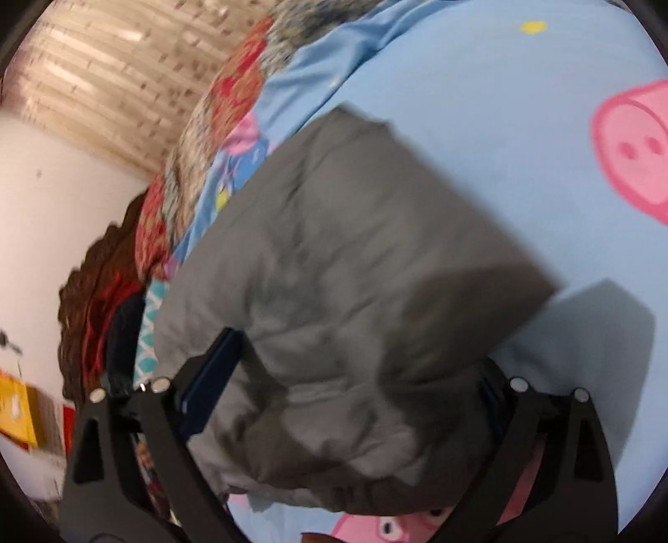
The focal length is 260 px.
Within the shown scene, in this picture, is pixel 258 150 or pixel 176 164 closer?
pixel 258 150

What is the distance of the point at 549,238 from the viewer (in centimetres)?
8.0

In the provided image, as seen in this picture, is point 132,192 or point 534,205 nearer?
point 534,205

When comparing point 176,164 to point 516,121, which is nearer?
point 516,121

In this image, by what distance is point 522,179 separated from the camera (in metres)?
0.096

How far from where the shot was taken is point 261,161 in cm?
44.5

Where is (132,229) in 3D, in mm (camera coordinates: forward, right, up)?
(1091, -1140, 199)

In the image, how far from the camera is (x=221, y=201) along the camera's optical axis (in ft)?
1.734

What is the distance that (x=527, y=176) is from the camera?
9.3cm

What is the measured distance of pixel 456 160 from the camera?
130 millimetres

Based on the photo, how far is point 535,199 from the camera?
8.8cm

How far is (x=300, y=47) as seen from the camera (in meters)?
0.312

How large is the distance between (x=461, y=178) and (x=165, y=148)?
1.622 m

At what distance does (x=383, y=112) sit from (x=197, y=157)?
59.2 cm

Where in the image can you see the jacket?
[346,292]

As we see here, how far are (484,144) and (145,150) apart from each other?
1.692 meters

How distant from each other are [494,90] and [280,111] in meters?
0.380

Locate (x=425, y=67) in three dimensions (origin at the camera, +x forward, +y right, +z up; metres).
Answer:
(0.182, 0.085, 0.189)
